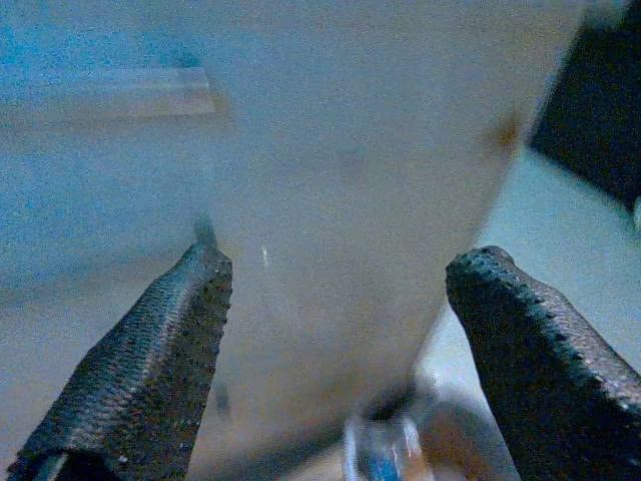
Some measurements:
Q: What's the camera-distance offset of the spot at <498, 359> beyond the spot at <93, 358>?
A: 2cm
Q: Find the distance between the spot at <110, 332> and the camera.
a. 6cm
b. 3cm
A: a.
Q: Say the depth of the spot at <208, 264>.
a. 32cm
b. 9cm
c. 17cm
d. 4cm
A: b.
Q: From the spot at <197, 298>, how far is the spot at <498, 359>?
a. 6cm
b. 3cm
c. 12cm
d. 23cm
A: a.
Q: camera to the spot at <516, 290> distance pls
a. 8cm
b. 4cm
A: a.
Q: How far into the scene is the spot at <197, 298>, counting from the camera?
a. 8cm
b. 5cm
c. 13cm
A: a.
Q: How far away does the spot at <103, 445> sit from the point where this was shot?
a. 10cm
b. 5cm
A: b.
